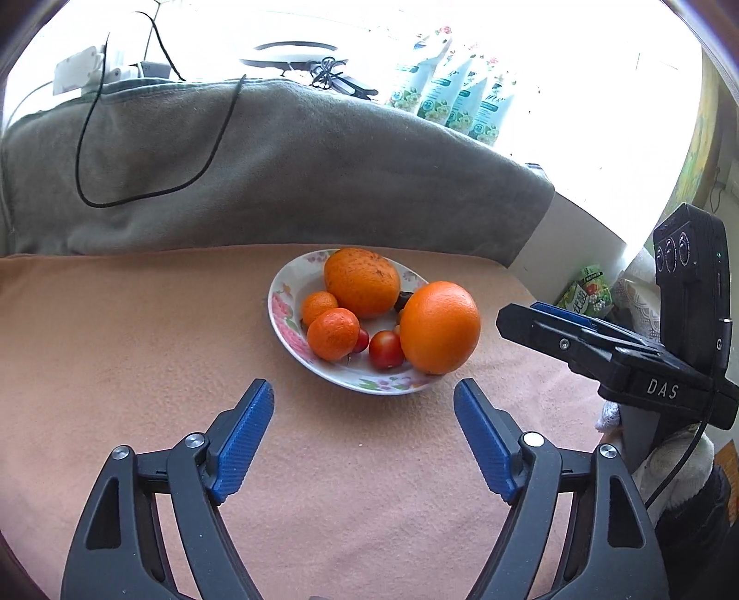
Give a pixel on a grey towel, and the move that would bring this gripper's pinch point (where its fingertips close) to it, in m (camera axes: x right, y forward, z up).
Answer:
[277, 176], offset (-0.082, 0.111, 0.159)

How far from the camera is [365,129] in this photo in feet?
0.806

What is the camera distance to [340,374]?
201mm

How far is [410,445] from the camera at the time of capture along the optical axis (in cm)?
19.4

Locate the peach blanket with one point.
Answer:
[138, 369]

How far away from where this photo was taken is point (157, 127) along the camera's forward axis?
0.165 metres

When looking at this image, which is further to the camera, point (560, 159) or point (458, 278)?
point (560, 159)

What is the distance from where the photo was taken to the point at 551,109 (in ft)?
3.230

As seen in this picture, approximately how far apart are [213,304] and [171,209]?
10.8cm

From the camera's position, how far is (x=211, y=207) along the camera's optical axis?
0.235 meters

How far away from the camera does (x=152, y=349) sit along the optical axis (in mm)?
187

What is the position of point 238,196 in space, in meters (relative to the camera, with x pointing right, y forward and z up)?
(-0.121, 0.238, 0.106)

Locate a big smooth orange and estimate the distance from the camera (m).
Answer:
[438, 327], 0.194 m

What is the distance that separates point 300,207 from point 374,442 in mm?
235

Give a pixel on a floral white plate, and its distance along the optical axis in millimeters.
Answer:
[288, 319], 231 millimeters

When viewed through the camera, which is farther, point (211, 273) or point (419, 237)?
point (419, 237)

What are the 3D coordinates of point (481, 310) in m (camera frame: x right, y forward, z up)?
(0.156, 0.353, -0.005)

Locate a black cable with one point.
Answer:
(78,152)

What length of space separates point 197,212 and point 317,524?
0.280 m

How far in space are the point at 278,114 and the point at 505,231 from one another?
0.384 meters

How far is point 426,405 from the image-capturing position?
0.740 feet

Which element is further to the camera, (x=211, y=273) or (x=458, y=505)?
(x=211, y=273)

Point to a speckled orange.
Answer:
(361, 282)
